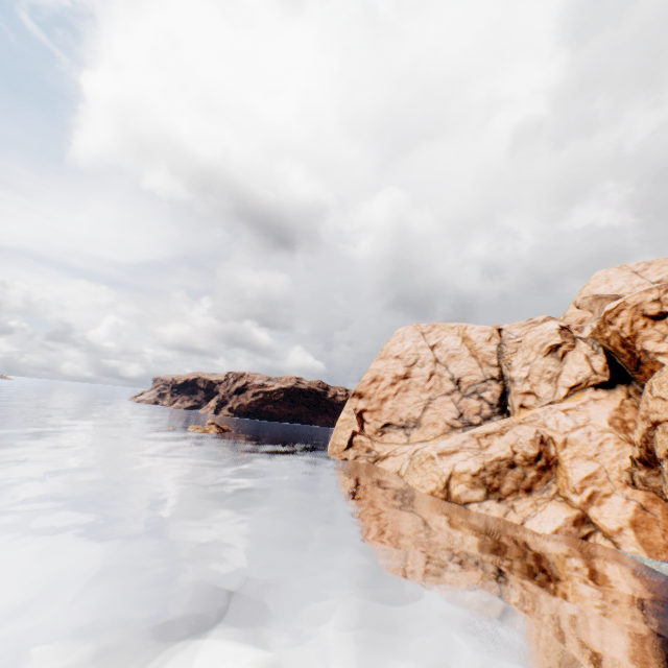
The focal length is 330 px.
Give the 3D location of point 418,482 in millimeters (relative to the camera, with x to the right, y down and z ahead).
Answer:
(9591, 16978, 38125)

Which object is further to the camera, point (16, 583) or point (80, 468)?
point (80, 468)

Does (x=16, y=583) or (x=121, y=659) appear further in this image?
(x=16, y=583)

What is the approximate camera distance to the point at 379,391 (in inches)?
2569

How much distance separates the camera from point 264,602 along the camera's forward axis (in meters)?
14.3

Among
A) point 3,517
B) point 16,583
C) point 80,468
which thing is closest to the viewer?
point 16,583

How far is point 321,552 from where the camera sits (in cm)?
1956

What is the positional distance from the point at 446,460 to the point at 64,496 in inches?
1364

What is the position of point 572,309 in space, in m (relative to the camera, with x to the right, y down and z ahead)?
(43.87, -4.51, 61.44)

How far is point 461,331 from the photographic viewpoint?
66.1 metres

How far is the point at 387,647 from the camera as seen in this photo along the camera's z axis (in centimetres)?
1243

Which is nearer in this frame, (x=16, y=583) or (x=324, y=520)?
(x=16, y=583)

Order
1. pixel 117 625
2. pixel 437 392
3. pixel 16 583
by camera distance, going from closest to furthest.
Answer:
pixel 117 625, pixel 16 583, pixel 437 392

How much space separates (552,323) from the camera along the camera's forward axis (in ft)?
158

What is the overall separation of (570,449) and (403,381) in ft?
113

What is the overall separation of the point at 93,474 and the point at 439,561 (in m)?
30.0

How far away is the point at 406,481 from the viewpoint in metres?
40.8

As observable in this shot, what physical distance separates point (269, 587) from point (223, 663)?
4748 mm

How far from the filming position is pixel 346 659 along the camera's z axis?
11.6m

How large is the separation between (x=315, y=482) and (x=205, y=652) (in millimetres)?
25204

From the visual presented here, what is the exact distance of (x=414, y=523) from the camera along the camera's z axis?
26266mm

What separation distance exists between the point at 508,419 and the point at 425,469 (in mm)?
13061

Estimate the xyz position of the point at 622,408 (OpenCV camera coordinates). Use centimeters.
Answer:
(3076, 795, 3559)
